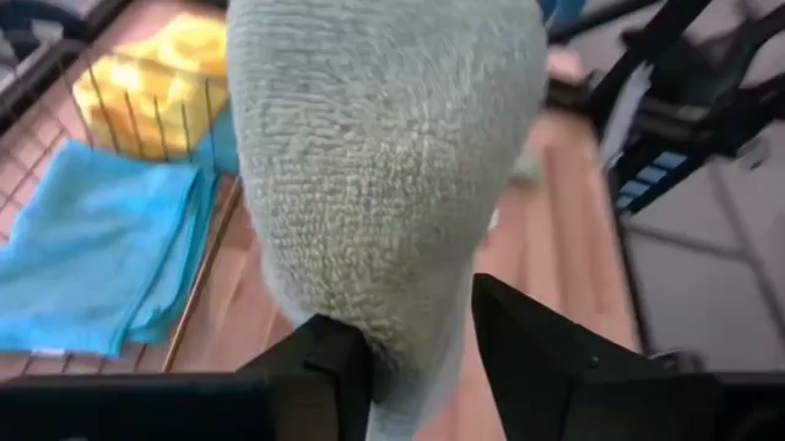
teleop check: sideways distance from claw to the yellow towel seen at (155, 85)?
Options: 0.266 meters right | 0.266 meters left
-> 0.266 meters left
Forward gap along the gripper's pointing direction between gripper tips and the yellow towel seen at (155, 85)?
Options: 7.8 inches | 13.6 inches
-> 13.6 inches
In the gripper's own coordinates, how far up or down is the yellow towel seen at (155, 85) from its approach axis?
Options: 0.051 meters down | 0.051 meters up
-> 0.051 meters up
